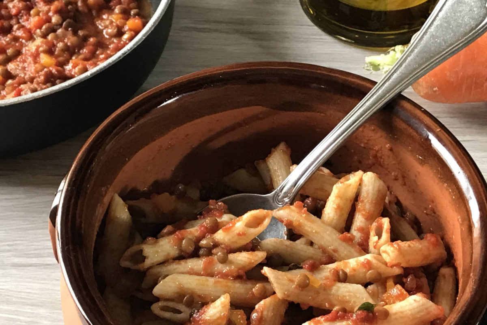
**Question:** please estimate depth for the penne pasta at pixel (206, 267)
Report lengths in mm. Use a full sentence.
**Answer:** The estimated depth of the penne pasta at pixel (206, 267) from the camera is 301mm.

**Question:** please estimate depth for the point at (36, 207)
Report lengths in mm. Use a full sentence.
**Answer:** The estimated depth of the point at (36, 207) from the camera is 356mm.

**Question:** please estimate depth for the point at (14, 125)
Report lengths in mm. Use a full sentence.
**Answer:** The estimated depth of the point at (14, 125) from the camera is 333mm.

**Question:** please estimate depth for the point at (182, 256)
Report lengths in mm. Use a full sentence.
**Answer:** The estimated depth of the point at (182, 256) from the camera is 310mm.

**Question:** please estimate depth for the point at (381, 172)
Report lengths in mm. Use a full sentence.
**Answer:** The estimated depth of the point at (381, 172) from the camera is 327mm.

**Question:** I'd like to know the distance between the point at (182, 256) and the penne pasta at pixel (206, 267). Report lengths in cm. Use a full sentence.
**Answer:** The real-world distance between the point at (182, 256) and the penne pasta at pixel (206, 267) is approximately 1.3cm.

